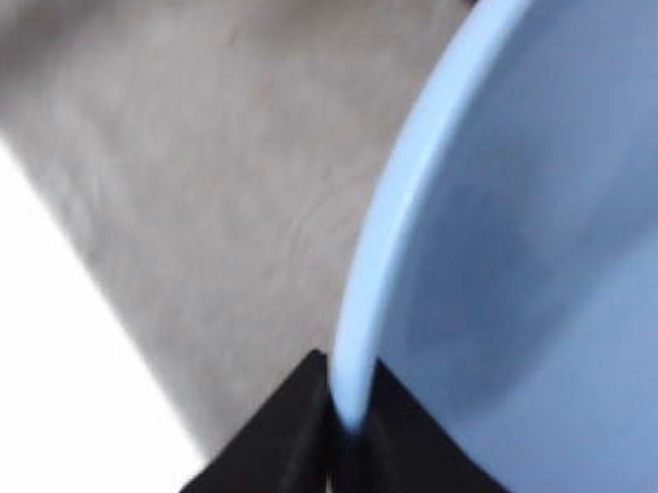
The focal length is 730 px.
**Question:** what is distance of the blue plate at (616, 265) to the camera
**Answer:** 159 millimetres

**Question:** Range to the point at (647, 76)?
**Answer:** 145 millimetres

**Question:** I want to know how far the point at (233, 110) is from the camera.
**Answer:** 421 millimetres

